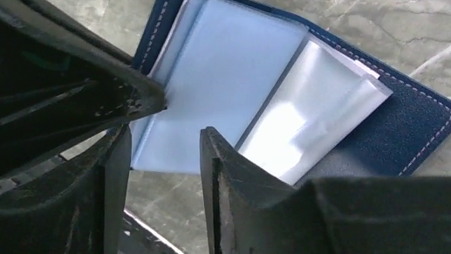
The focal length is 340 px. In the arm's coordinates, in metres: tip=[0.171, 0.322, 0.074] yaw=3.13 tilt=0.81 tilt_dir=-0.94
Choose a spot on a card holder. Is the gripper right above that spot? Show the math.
Card holder: pixel (407, 127)
Going straight down, the gripper lands at: (187, 119)
Offset right in the picture: about 0.088 m
Offset up in the picture: about 0.001 m
Picture right, in the arm's axes = (cos(yaw), sin(yaw)) = (cos(3.13), sin(3.13)) = (-1.000, 0.012)
Picture up, in the arm's axes = (-sin(yaw), cos(yaw)) = (-0.012, -1.000)
Move = offset right * picture right + offset up * picture up = 0.088 * (-1.000, 0.012) + 0.001 * (-0.012, -1.000) = (-0.088, 0.000) m
New position = tip + move = (0.171, 0.322) + (-0.088, 0.000) = (0.083, 0.322) m
Length of the move = sqrt((-0.088)^2 + 0.000^2) = 0.088 m
Lined up (within 0.02 m)? 0.088 >= 0.02, so no
